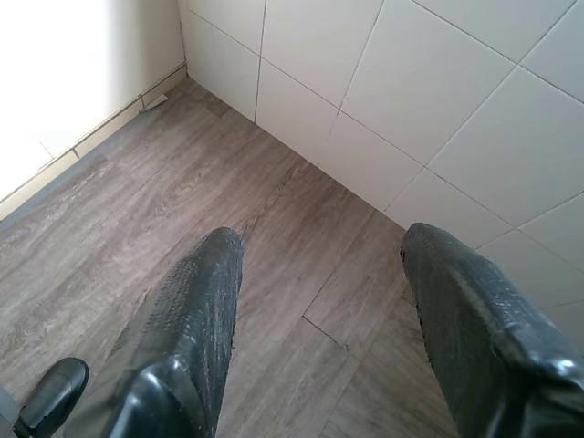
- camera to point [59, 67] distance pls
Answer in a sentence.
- Measured from the camera, point [59, 67] is 61.0 centimeters away.
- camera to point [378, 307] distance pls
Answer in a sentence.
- Measured from the camera, point [378, 307] is 80.1 centimeters away.
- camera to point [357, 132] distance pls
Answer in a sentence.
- Measured from the camera, point [357, 132] is 73.7 centimeters away.
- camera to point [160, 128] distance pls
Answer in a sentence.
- Measured from the camera, point [160, 128] is 88.4 centimeters away.
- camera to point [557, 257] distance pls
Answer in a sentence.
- Measured from the camera, point [557, 257] is 66.3 centimeters away.
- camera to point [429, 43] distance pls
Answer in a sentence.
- Measured from the camera, point [429, 43] is 50.8 centimeters away.
